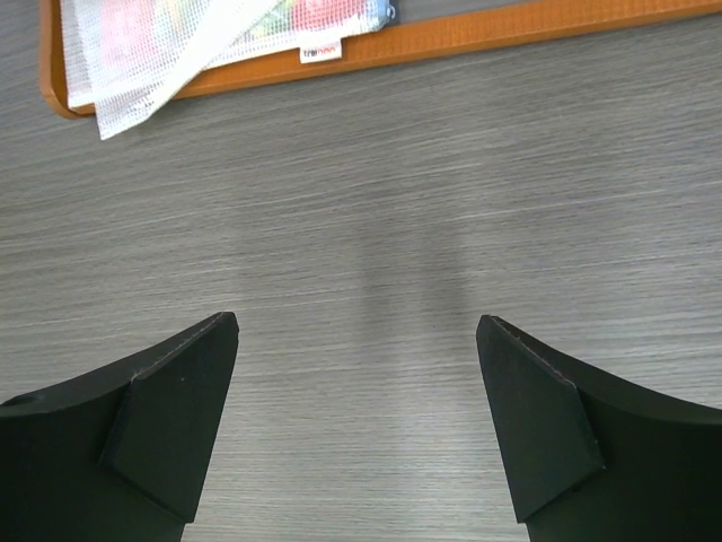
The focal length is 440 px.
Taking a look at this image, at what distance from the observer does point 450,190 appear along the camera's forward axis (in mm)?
275

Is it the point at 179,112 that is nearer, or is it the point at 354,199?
the point at 354,199

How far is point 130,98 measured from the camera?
0.296 meters

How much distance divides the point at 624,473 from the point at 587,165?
230 millimetres

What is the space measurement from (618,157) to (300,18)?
0.205 m

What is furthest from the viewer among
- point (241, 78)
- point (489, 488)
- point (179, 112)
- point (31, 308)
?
point (31, 308)

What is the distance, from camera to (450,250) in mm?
273

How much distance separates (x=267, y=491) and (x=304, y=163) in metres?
0.223

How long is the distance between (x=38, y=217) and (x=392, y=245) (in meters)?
0.296

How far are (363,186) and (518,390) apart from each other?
7.91 inches

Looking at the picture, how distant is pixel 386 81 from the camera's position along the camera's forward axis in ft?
0.948

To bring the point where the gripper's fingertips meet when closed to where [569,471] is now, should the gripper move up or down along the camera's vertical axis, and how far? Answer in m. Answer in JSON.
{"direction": "down", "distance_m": 0.021}

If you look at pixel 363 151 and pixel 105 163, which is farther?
pixel 105 163

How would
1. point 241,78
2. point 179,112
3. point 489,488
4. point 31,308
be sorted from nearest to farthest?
point 489,488 < point 241,78 < point 179,112 < point 31,308

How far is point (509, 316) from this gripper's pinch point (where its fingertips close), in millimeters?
145

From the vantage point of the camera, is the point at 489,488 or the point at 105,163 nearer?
the point at 489,488

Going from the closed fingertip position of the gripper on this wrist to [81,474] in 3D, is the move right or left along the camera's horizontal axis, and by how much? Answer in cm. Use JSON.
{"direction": "left", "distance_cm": 4.1}

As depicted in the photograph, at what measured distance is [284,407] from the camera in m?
0.296

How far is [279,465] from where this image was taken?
29.5cm

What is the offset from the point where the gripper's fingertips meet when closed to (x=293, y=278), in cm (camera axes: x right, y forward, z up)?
(-4.4, 14.9, 1.3)

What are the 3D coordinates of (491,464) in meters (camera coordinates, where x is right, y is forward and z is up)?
(0.076, 0.261, -0.115)

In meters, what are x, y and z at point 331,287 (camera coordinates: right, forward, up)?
(-0.021, 0.292, -0.011)

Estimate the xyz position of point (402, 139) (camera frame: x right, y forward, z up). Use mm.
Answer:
(25, 284, 84)

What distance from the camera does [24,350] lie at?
1.168 feet

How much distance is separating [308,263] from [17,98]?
302 millimetres

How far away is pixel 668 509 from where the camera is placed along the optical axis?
0.061m

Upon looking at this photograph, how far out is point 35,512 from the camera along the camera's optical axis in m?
0.063
